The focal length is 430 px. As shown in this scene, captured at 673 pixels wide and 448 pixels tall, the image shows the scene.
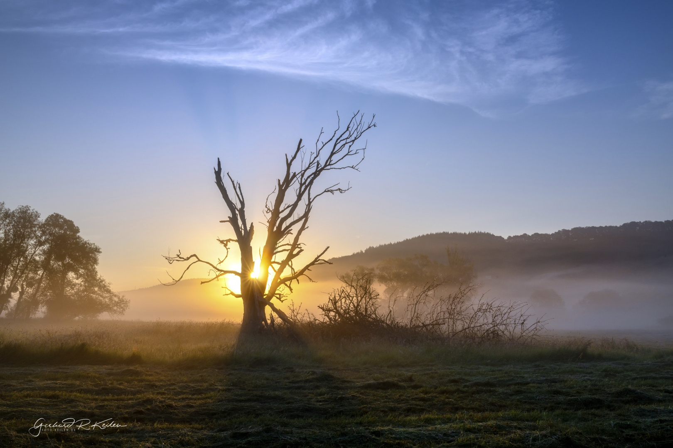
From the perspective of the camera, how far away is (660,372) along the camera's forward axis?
8305 mm

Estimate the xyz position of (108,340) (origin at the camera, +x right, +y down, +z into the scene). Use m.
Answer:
(-5.84, 2.99, 11.12)

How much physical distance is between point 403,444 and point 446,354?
23.5ft

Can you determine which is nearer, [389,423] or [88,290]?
[389,423]

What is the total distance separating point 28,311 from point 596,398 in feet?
100.0

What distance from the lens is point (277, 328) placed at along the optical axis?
48.3 ft

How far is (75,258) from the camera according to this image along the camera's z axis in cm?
2791

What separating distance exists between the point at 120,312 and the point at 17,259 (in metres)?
7.69

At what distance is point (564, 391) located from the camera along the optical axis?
243 inches

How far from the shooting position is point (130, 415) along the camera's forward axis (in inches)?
186

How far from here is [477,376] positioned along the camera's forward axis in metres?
7.49

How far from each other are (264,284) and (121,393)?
33.4 ft

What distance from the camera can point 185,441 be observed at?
3.76 m

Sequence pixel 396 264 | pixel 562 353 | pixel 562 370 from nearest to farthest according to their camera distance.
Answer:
pixel 562 370, pixel 562 353, pixel 396 264

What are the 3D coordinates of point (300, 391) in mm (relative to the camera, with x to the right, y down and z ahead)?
(-522, 2406, 6242)

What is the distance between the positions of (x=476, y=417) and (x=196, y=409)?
3.18 m

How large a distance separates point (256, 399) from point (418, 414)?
7.04 ft

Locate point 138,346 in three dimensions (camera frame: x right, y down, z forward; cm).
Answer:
(-470, 293, 1035)

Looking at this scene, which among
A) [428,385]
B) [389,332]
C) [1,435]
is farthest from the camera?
[389,332]

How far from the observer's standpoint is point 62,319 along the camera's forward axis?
88.5ft

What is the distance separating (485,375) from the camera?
772 centimetres

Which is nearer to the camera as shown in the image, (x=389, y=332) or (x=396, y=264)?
(x=389, y=332)
